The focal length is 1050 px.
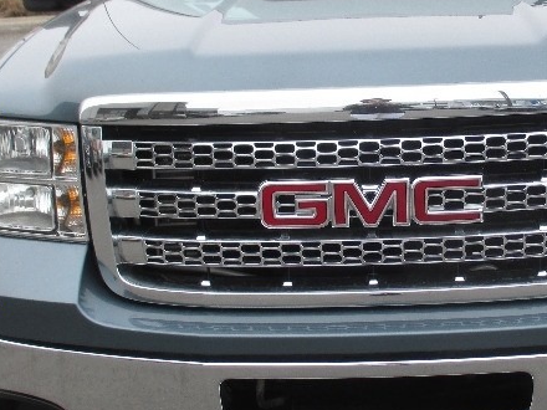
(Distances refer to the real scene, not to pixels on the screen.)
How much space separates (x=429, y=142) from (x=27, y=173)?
0.91m

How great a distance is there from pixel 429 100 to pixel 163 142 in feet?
1.86

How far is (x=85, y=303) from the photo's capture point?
2.29 meters

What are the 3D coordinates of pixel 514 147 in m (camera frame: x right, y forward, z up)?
(0.50, 2.14, 0.12)

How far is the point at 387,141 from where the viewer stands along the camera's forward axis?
2142 millimetres

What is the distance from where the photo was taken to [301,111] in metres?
2.12

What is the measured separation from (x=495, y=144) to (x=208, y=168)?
60 cm

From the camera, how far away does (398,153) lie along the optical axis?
2.15m

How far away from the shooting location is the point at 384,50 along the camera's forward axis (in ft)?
7.31

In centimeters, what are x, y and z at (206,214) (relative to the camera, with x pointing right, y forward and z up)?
(-14, 225, -2)

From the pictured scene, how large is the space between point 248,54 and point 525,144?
630 mm

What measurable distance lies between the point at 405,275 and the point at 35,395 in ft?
2.76

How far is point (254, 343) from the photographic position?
2152 mm

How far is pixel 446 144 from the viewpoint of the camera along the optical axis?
214 cm

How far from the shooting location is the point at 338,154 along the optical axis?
216 centimetres

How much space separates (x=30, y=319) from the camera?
230cm

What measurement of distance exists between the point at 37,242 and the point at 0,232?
113mm

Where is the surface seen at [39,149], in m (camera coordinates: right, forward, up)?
(-0.52, 2.39, 0.12)
